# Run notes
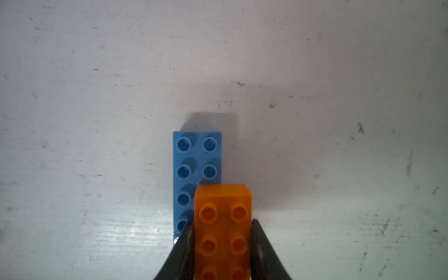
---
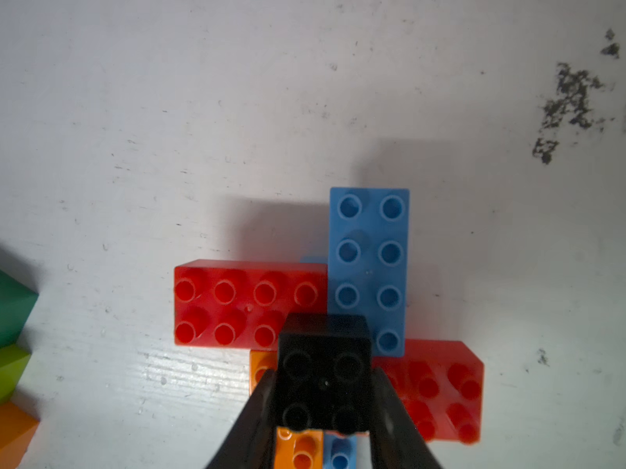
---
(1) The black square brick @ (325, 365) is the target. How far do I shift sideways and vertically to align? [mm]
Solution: Right by 0 mm, up by 16 mm.
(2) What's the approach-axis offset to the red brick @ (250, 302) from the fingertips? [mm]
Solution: 23 mm.
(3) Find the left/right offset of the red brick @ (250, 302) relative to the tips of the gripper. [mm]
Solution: Left by 31 mm.
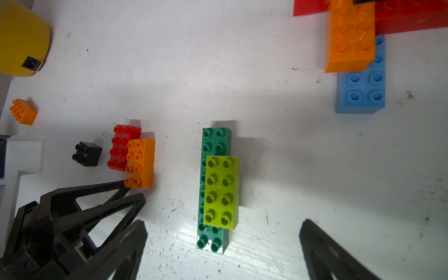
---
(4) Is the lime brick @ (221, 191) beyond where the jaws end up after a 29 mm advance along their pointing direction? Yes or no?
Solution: Yes.
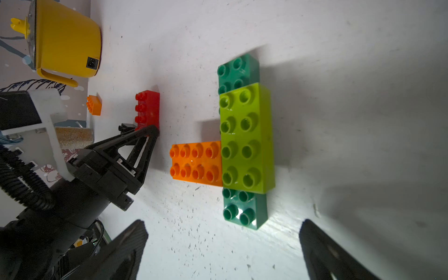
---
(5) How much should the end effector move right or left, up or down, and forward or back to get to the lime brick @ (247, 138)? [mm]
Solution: Right by 16 mm, up by 42 mm, forward by 30 mm.
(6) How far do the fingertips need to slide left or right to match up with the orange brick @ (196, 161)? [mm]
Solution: Left by 24 mm.
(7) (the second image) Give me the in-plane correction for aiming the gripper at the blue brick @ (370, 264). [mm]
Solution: Right by 18 mm, up by 32 mm.
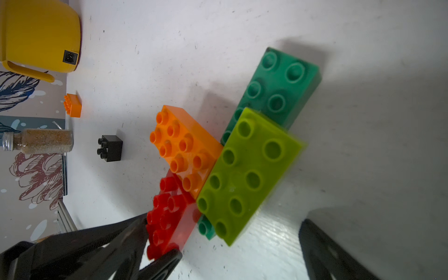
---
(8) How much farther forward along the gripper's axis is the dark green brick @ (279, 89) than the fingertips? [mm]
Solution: 25 mm.
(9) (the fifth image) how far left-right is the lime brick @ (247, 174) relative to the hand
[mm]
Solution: Right by 12 mm.
